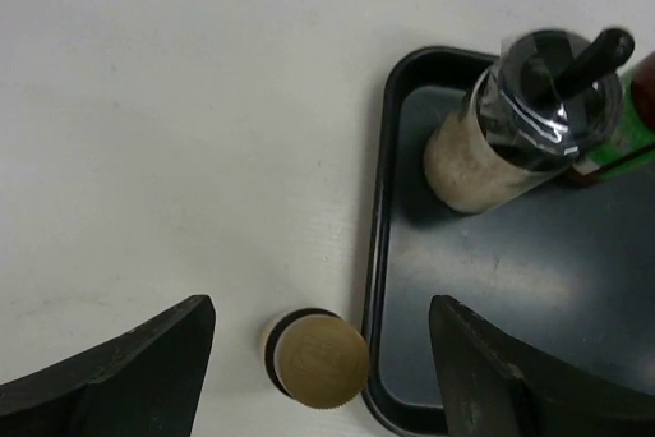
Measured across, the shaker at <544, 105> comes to 5.9 cm.
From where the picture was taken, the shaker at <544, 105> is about 21.7 cm away.
